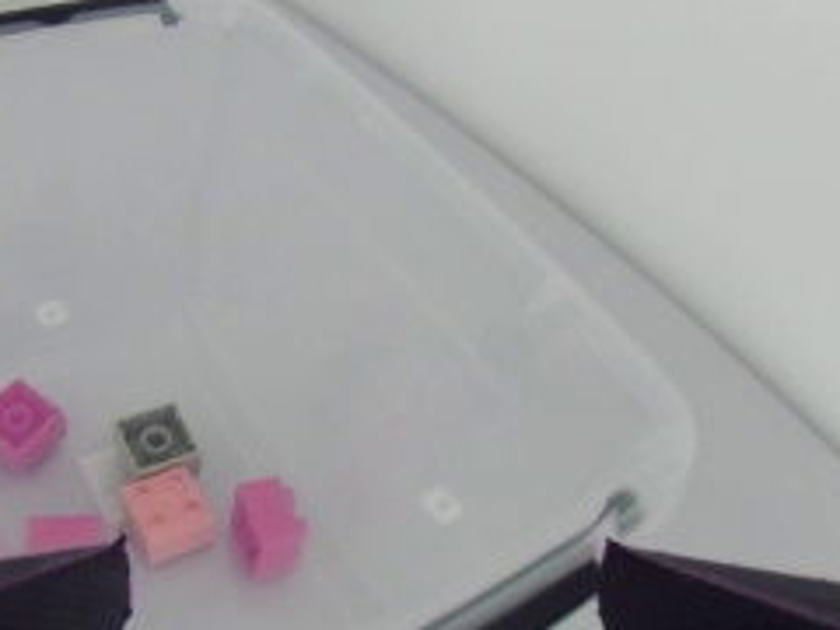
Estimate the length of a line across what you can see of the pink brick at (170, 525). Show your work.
True span ≈ 3.6 cm
Edge pixels: (149, 478), (184, 555)
Span in the image = √((184 − 149)² + (555 − 478)²) = 85 px
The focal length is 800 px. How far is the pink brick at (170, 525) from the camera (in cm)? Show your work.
Depth = focal length × true span ÷ span in the image = 800 × 3.6 ÷ 85 = 33.9 cm
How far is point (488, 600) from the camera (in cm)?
16.7
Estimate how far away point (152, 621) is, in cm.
31.2
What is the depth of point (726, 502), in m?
0.426
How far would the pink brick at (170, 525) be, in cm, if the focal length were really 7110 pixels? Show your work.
Depth = focal length × true span ÷ span in the image = 7110 × 3.6 ÷ 85 = 301.1 cm
